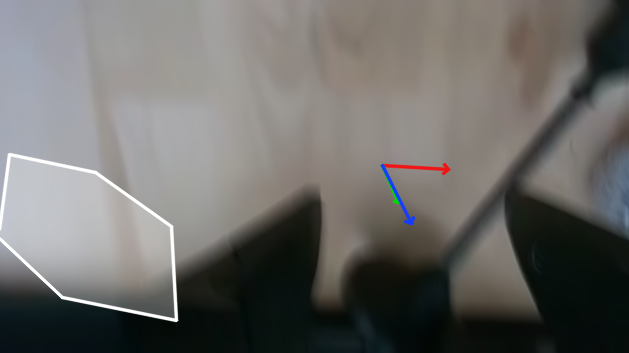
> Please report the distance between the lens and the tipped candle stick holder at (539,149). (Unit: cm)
19.2
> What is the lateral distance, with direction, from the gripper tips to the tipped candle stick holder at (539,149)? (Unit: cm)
right: 6.8
